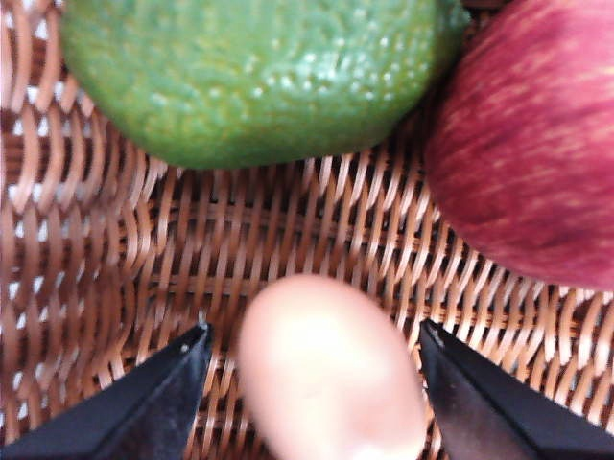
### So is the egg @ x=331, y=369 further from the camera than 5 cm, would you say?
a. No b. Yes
b

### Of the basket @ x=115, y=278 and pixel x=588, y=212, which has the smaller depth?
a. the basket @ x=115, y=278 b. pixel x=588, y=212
b

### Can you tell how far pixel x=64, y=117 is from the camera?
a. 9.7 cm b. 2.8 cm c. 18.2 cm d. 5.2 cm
a

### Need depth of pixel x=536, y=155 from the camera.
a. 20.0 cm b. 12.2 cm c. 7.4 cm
c

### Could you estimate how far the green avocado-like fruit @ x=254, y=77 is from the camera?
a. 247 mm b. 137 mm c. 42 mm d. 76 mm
d

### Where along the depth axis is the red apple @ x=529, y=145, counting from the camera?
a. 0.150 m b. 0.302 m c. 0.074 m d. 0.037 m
c

